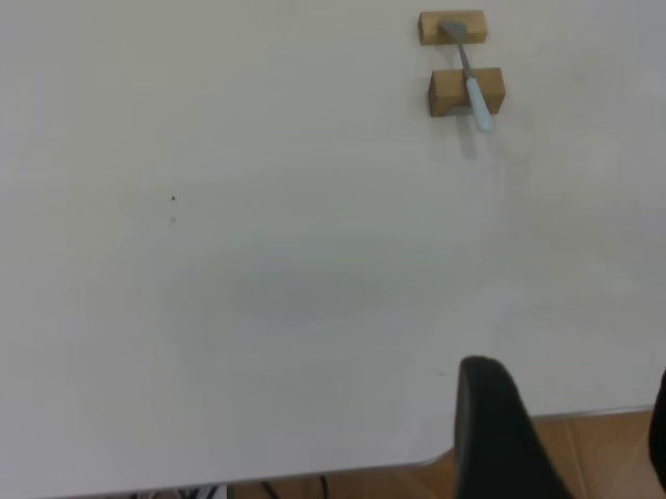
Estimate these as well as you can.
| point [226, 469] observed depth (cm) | 45 |
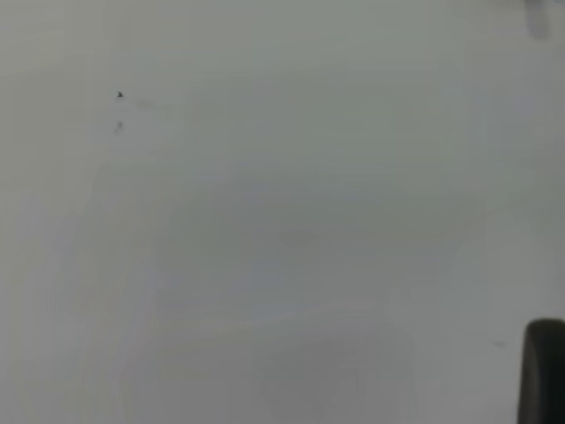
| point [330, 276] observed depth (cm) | 50 |
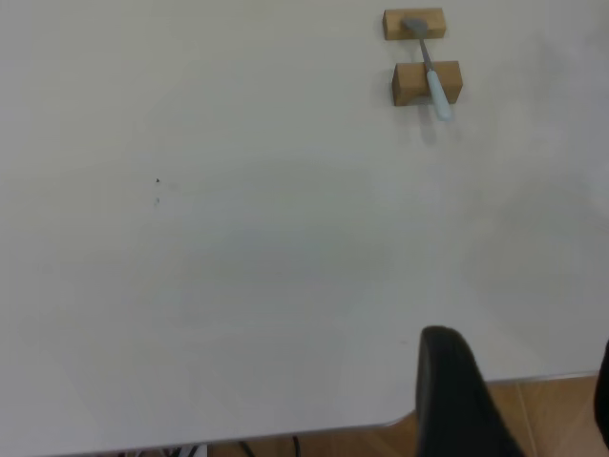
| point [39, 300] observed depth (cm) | 50 |
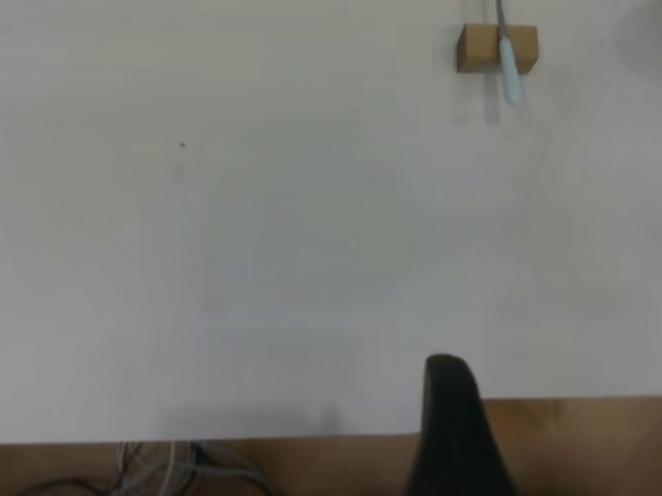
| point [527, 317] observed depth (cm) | 51 |
